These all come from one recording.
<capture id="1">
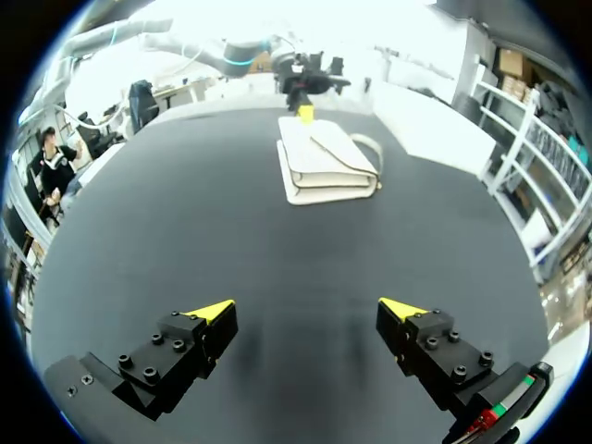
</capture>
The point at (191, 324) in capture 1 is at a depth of 6.8 cm.
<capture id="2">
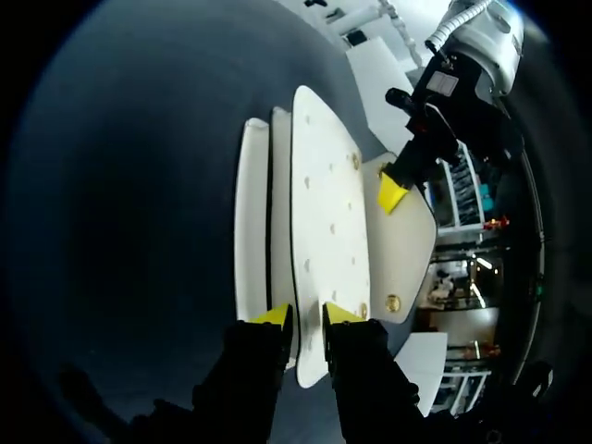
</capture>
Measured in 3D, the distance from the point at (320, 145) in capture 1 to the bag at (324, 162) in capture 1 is 4.7 cm.
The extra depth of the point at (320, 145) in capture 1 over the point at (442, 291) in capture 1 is 7.3 cm.
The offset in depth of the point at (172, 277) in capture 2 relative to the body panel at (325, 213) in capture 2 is -3.7 cm.
